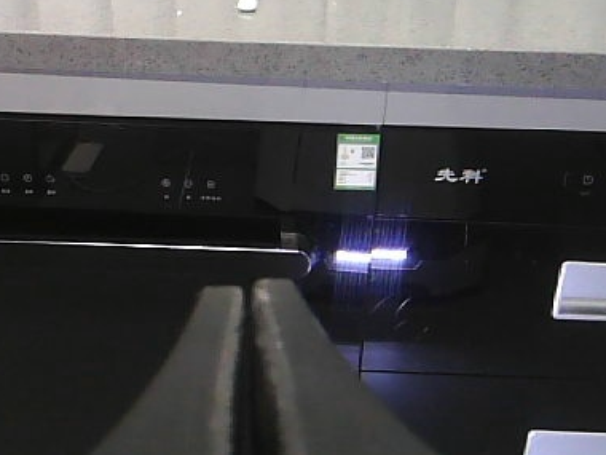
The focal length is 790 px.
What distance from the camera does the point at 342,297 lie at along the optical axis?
0.929 meters

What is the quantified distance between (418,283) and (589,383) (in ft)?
0.811

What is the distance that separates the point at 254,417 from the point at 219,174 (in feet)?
2.441

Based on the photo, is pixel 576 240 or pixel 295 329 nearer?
pixel 295 329

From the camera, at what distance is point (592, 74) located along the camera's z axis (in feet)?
2.619

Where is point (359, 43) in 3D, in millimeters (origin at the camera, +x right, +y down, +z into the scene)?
(56, -181, 781)

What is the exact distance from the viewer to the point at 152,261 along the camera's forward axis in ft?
2.862

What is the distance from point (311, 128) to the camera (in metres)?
0.830

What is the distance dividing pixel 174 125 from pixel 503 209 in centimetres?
36.4

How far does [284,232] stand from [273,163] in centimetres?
8.4

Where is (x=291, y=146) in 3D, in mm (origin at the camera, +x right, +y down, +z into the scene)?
(-13, -85, 839)

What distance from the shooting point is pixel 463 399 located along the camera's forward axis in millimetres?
1005

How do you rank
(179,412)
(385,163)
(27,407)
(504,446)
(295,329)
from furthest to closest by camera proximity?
(504,446)
(27,407)
(385,163)
(295,329)
(179,412)

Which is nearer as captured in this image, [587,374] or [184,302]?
[184,302]

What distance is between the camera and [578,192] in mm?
878

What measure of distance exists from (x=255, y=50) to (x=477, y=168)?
0.882ft

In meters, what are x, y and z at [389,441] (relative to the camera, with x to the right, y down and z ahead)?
(0.008, 0.021, 0.082)

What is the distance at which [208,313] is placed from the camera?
0.108m

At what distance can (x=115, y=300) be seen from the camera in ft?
2.991

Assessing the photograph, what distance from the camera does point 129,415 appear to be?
8.4cm

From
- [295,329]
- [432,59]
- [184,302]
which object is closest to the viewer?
[295,329]

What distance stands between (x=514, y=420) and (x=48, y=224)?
600 millimetres

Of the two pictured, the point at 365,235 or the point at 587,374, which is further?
the point at 587,374
